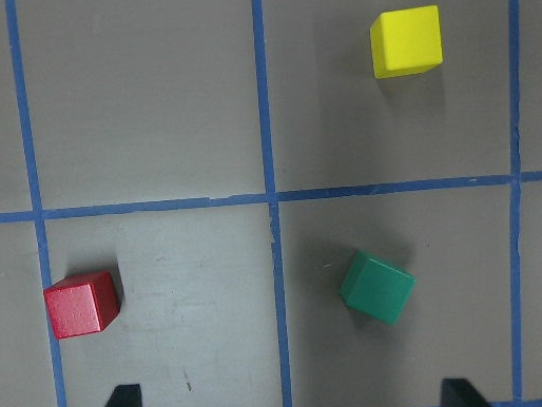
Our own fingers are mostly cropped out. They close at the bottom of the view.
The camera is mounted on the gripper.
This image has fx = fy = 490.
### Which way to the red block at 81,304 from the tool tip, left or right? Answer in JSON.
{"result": "left"}

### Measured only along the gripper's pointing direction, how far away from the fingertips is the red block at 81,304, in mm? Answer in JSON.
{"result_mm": 289}

